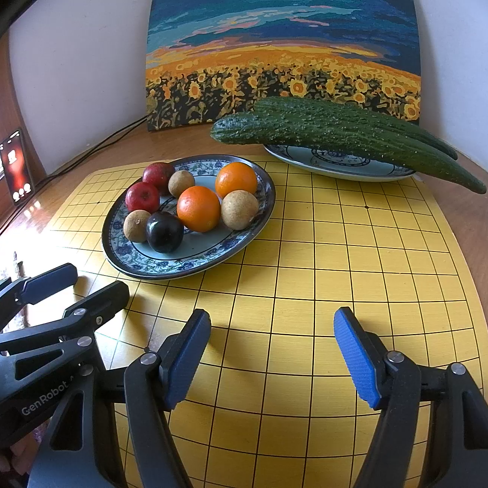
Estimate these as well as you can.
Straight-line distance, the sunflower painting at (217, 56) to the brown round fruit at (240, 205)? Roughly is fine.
328 millimeters
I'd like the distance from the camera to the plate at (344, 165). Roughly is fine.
215 millimeters
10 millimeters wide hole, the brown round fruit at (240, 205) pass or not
No
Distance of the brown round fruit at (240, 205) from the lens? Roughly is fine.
144 millimeters
